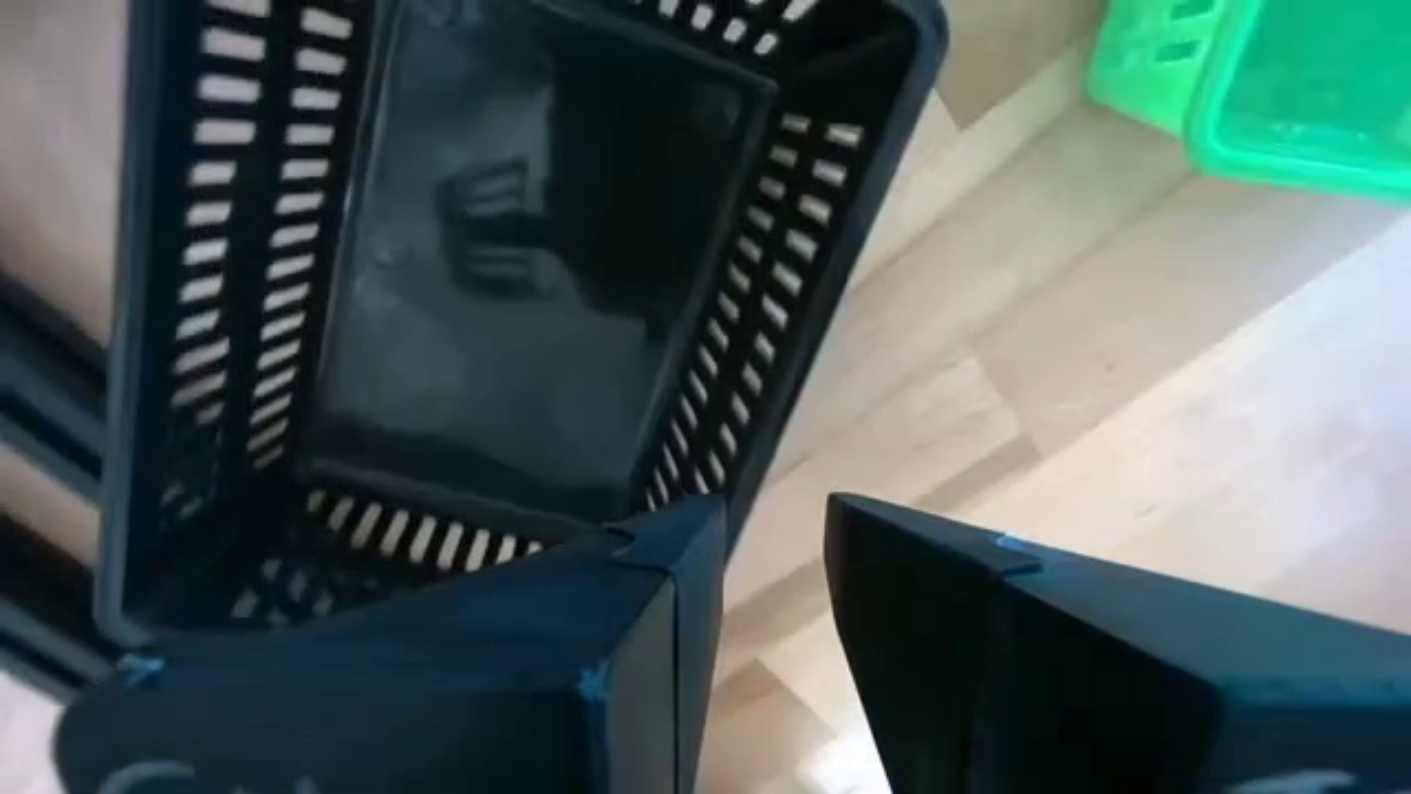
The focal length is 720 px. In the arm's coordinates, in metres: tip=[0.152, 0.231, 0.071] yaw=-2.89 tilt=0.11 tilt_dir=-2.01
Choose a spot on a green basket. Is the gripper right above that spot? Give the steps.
Green basket: pixel (1271, 78)
Where the gripper would land: (759, 477)
Gap right in the image ≈ 0.119 m
Gap up in the image ≈ 0.076 m
Image right, in the arm's axes = (cos(yaw), sin(yaw)) = (cos(-2.89), sin(-2.89)) = (-0.969, -0.249)
Image up, in the arm's axes = (-sin(yaw), cos(yaw)) = (0.249, -0.969)
Move = gap right * image right + gap up * image up = 0.119 * (-0.969, -0.249) + 0.076 * (0.249, -0.969) = (-0.096, -0.103) m
Target = tip + move = (0.152, 0.231) + (-0.096, -0.103) = (0.056, 0.128) m
Length of the move = sqrt((-0.096)^2 + (-0.103)^2) = 0.141 m
Lined up (within 0.02 m)? 0.141 >= 0.02, so no
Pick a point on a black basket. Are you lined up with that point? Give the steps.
Black basket: pixel (433, 382)
Where the gripper would land: (759, 477)
Gap right in the image ≈ -0.071 m
Gap up in the image ≈ 0.009 m
Image right, in the arm's axes = (cos(yaw), sin(yaw)) = (cos(-2.89), sin(-2.89)) = (-0.969, -0.249)
Image up, in the arm's axes = (-sin(yaw), cos(yaw)) = (0.249, -0.969)
Move = gap right * image right + gap up * image up = -0.071 * (-0.969, -0.249) + 0.009 * (0.249, -0.969) = (0.071, 0.009) m
Target = tip + move = (0.152, 0.231) + (0.071, 0.009) = (0.223, 0.240) m
Length of the move = sqrt(0.071^2 + 0.009^2) = 0.072 m
Lined up (within 0.02 m)? 0.072 >= 0.02, so no
